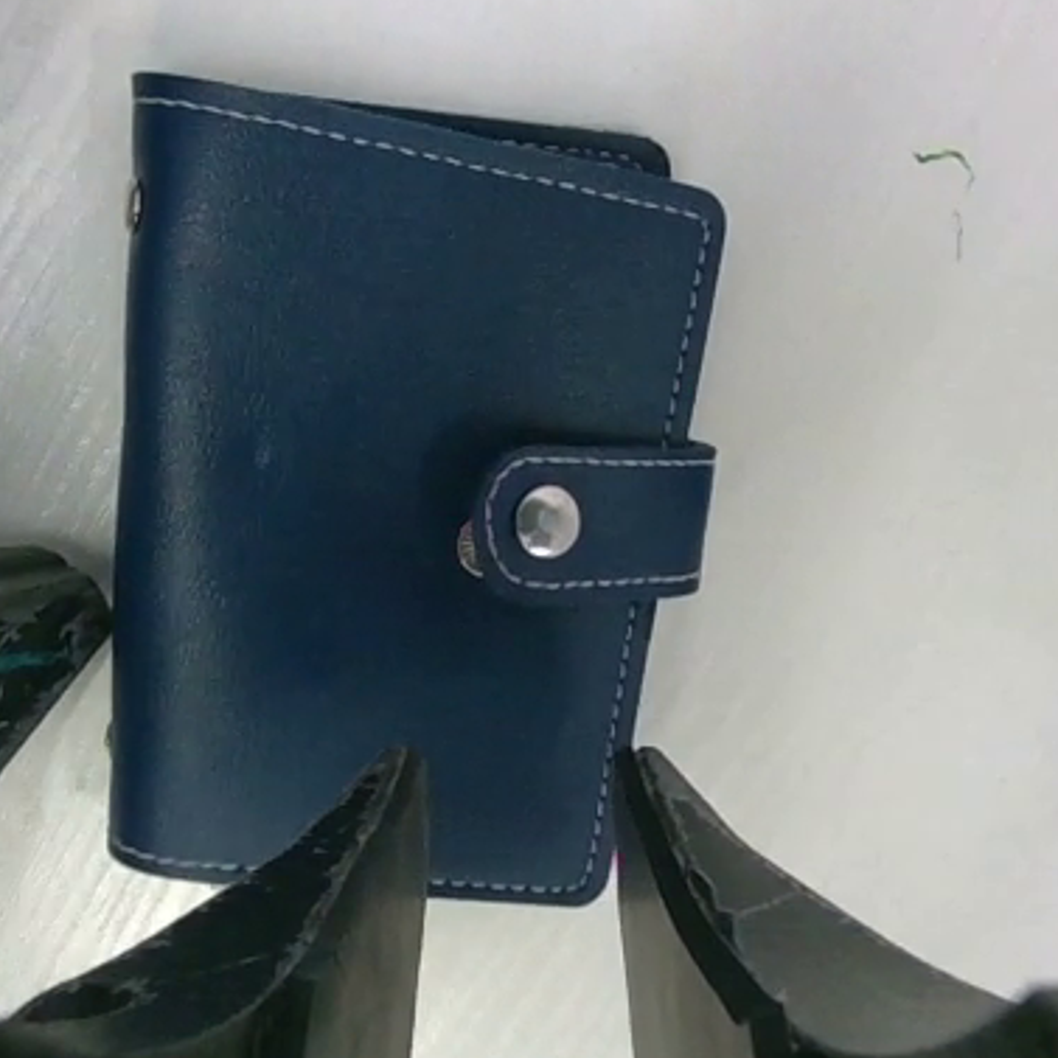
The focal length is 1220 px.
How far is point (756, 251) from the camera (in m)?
0.184
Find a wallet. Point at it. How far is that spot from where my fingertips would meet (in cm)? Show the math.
Where the fingertips would meet: pixel (516, 770), depth ≈ 15.0 cm
Wallet: pixel (416, 514), depth ≈ 16.5 cm
Ahead = object depth - fingertip depth = 16.5 - 15.0 = 1.5 cm
Right of the fingertips ≈ -1.4 cm
Down from the fingertips ≈ -3.3 cm
Straight-line distance = sqrt(ahead^2 + right^2 + down^2) = sqrt(1.5^2 + (-1.4)^2 + (-3.3)^2) = 3.9 cm
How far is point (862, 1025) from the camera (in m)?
0.069
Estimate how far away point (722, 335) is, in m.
0.187
